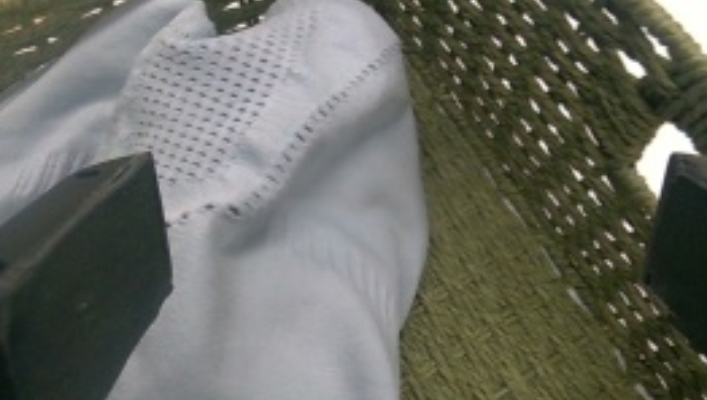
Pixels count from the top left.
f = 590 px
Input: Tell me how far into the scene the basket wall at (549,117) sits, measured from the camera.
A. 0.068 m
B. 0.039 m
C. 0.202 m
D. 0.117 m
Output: C.
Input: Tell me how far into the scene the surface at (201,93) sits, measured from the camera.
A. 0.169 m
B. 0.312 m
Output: A.
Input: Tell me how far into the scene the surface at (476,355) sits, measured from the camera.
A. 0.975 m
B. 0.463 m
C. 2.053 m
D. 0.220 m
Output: D.
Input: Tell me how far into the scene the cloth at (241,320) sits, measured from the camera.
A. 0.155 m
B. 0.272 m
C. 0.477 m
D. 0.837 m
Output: A.
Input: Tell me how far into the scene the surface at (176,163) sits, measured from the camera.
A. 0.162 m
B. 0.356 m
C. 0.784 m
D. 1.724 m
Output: A.
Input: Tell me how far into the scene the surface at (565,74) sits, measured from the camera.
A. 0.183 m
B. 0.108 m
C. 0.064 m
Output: A.
